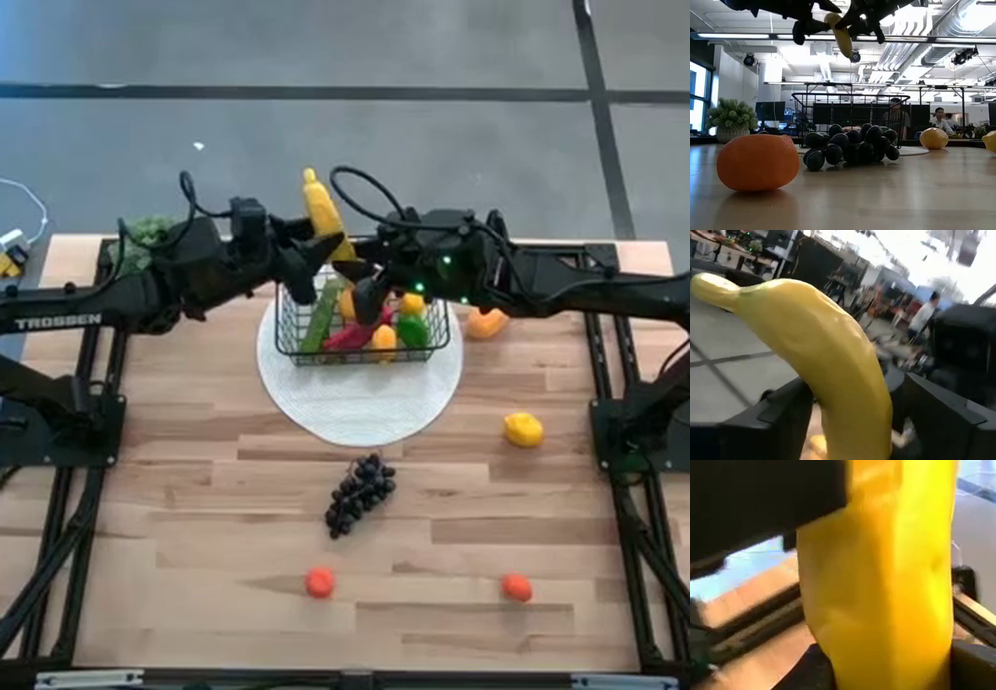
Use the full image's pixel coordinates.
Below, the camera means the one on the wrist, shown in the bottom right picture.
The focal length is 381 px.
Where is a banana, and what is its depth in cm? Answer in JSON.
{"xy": [885, 557], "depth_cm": 8.7}
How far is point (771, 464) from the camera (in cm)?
8.0
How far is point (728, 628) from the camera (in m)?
0.611
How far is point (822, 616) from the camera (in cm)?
9.6
